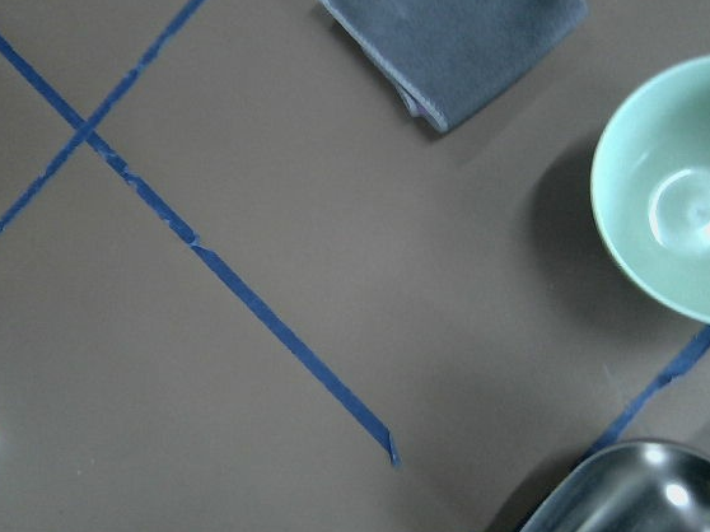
Give me the range from the camera to the spot at pixel (320, 290). I need it in inches. Digits only. -> 14.9
Give me the range from the camera to the spot at pixel (172, 167). I need it in inches. Digits only. -> 16.3
Give me the range from the camera to the spot at pixel (373, 399). I need it in inches. Digits only. -> 14.2
Give me the range from the camera to the spot at pixel (445, 453). I need it in inches. Digits only. -> 13.7
Give me the range from the camera to the spot at pixel (387, 519). I need it in inches. Digits only. -> 13.7
Give me the range from the camera to the spot at pixel (355, 360). I need it in inches. Digits only. -> 14.5
How far back from the lens is the spot at pixel (522, 335) in inches? Digits only. -> 13.7
